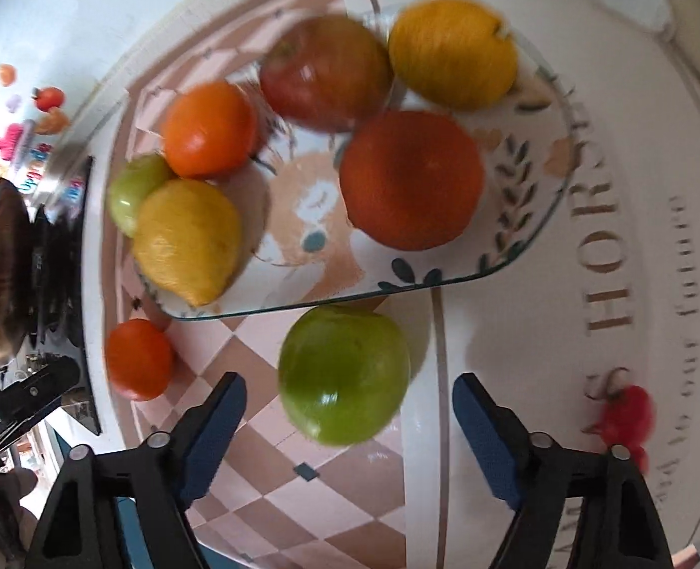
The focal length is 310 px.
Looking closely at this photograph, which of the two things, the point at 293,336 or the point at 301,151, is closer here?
the point at 293,336

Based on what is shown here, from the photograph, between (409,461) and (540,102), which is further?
(409,461)

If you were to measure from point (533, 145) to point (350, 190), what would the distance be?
8.7 centimetres

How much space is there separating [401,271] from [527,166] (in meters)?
0.075

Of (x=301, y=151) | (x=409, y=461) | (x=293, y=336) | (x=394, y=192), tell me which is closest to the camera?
(x=394, y=192)

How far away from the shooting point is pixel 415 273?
0.121 meters

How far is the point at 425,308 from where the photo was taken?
0.144 meters

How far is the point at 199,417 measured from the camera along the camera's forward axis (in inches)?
3.03

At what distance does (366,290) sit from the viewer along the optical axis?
12.5cm

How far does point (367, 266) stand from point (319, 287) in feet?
0.077

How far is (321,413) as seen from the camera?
107 millimetres

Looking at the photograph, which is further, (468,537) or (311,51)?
(468,537)

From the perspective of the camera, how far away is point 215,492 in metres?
0.195

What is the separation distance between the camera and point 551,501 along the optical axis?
4.3 centimetres

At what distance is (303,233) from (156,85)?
0.997 feet

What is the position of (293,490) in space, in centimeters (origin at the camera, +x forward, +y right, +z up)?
(16.8, -3.7, -13.4)

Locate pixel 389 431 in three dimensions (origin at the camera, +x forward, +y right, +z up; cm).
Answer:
(14.7, 2.1, -7.6)

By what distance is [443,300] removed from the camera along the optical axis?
0.141m

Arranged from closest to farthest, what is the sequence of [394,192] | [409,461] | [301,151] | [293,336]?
[394,192] < [293,336] < [409,461] < [301,151]

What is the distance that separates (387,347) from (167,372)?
171mm

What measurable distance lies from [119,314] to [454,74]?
33.0 cm

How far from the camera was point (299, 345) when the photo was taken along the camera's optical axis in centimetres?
11.5

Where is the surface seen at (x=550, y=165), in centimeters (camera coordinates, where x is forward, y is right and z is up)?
(10.2, 8.3, 5.0)
